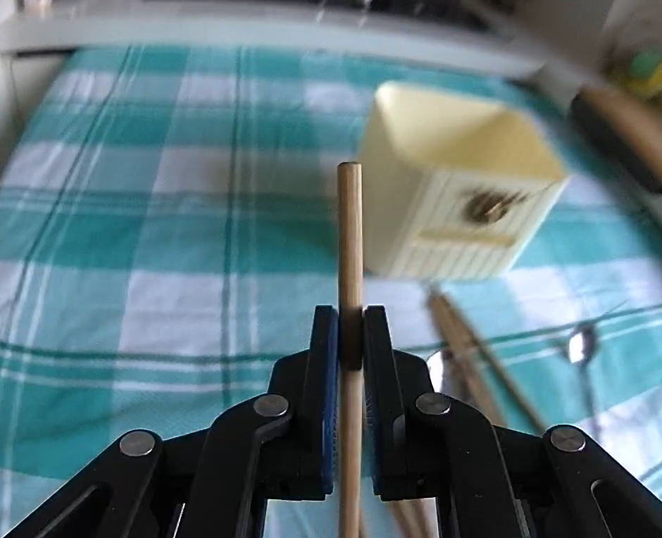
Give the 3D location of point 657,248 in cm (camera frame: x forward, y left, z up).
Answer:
(51.0, -47.8, 1.3)

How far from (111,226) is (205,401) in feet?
0.62

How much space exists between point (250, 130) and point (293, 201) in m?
0.13

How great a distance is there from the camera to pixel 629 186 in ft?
1.97

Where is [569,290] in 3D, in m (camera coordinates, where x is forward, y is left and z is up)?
(0.423, -0.257, -0.030)

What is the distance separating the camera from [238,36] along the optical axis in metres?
0.61

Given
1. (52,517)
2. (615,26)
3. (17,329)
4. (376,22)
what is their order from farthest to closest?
(615,26)
(376,22)
(17,329)
(52,517)

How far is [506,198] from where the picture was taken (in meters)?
0.32

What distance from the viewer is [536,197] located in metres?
0.32

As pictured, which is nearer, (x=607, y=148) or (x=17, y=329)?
(x=17, y=329)

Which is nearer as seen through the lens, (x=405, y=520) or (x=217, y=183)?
(x=405, y=520)

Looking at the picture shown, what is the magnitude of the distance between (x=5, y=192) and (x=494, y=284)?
1.673ft

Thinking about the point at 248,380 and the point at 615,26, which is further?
the point at 615,26

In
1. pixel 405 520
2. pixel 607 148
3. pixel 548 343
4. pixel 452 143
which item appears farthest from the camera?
pixel 607 148

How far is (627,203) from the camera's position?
569 mm

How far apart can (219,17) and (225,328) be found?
0.51m

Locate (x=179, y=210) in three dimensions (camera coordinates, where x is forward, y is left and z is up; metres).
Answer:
(0.393, 0.143, 0.053)

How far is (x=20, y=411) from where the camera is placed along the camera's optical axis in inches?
9.46

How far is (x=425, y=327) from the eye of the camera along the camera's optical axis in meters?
0.36

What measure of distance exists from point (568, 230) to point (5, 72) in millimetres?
905

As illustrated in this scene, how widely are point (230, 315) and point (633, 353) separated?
40.6 cm

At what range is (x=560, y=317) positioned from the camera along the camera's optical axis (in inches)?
15.64

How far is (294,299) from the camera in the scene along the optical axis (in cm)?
35.6
